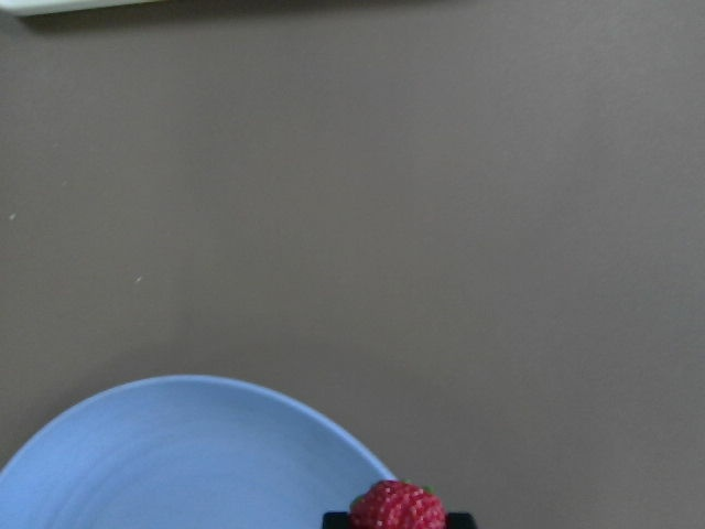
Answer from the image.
### Is it the point at (398, 74) or the point at (23, 67) that's farther from the camera?
the point at (23, 67)

### Compare the depth of the point at (139, 215) and the point at (418, 345); which is closer to the camera?
the point at (418, 345)

### Not the pixel distance, the real one: how far is the point at (373, 345) from the point at (139, 215)?
5.4 in

